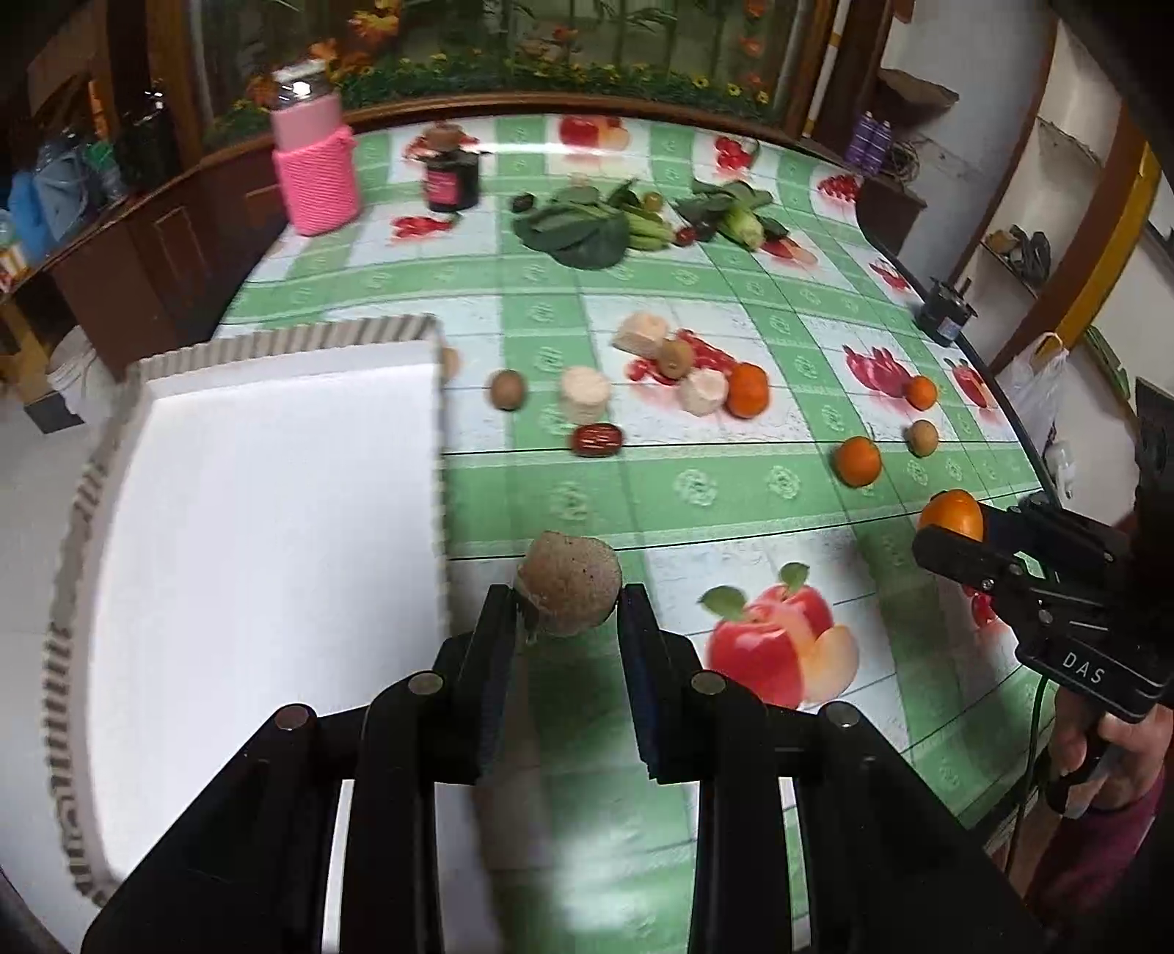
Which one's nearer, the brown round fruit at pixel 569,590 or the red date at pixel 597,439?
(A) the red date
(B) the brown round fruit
(B) the brown round fruit
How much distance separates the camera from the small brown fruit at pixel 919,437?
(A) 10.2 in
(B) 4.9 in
(A) 10.2 in
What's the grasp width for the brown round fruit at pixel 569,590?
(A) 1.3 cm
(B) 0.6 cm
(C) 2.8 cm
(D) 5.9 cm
(C) 2.8 cm
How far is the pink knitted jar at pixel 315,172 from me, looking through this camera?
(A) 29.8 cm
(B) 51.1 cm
(A) 29.8 cm
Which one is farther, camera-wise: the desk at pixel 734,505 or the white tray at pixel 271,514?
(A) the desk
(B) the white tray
(A) the desk
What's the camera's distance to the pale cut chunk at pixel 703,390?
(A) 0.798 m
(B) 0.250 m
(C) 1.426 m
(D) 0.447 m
(B) 0.250 m
